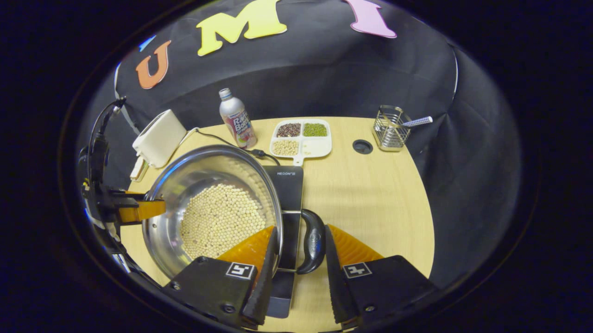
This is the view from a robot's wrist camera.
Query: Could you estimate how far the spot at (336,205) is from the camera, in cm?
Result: Looks like 27.0 cm.
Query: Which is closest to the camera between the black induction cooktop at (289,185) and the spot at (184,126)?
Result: The black induction cooktop at (289,185) is closer.
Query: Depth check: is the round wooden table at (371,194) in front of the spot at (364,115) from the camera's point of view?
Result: Yes
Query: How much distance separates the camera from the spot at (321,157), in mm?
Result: 343 mm from the camera.
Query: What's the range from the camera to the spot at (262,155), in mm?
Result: It's roughly 355 mm from the lens.
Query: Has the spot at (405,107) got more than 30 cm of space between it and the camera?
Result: Yes
